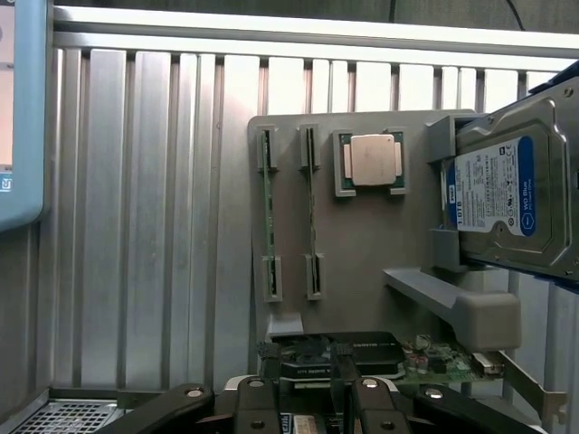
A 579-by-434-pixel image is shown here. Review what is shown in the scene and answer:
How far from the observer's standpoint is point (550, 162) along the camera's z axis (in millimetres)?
188

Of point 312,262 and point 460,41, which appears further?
point 460,41

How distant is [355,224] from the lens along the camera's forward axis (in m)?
0.316

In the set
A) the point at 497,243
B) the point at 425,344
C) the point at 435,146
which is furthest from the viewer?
the point at 435,146

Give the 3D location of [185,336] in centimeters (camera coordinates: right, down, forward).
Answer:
(-9.3, 10.5, 32.3)

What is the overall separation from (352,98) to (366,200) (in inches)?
3.73

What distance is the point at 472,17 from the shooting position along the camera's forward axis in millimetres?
1180

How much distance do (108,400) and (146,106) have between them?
265mm

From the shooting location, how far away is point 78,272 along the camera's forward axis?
0.319 metres

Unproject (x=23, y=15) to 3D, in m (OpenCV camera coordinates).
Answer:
(-0.216, -0.167, 0.287)

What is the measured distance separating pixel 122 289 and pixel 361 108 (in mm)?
272

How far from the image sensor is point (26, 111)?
28.7 cm

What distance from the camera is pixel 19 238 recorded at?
31.6 cm

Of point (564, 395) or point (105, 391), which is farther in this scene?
point (105, 391)

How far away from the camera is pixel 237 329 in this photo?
32.4cm

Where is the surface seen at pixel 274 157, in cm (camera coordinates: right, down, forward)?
(-1.2, -5.2, 29.3)

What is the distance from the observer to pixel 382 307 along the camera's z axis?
0.319 m

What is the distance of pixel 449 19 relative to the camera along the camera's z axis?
3.860ft

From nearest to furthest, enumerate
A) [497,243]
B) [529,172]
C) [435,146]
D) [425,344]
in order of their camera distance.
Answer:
1. [529,172]
2. [497,243]
3. [425,344]
4. [435,146]

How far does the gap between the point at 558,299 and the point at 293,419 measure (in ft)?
0.889

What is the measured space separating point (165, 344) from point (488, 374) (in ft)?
0.861

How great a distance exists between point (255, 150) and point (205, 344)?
0.181 metres

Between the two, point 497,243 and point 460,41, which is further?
point 460,41
